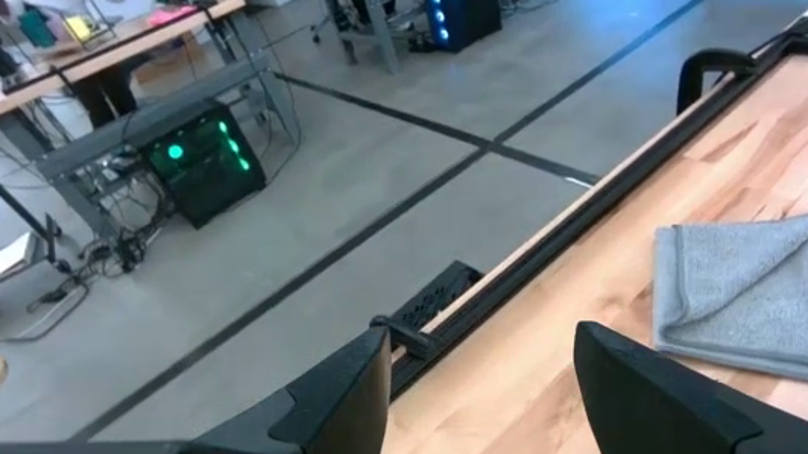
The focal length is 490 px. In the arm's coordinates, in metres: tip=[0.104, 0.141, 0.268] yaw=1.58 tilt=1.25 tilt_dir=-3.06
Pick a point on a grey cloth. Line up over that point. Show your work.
Grey cloth: pixel (755, 310)
Going straight down, the gripper lands: below the picture
Error right in the picture ≈ 0.206 m
Error up in the picture ≈ 0.219 m
Picture right, in the arm's axes = (cos(yaw), sin(yaw)) = (cos(1.58), sin(1.58)) = (-0.009, 1.000)
Picture up, in the arm's axes = (-sin(yaw), cos(yaw)) = (-1.000, -0.009)
Move = error right · picture right + error up · picture up = 0.206 · (-0.009, 1.000) + 0.219 · (-1.000, -0.009) = (-0.221, 0.204) m
New position = tip + move = (0.104, 0.141) + (-0.221, 0.204) = (-0.117, 0.345) m
Length of the move = √((-0.221)² + 0.204²) = 0.301 m
Already lined up (within 0.02 m)? 0.301 ≥ 0.02, so no
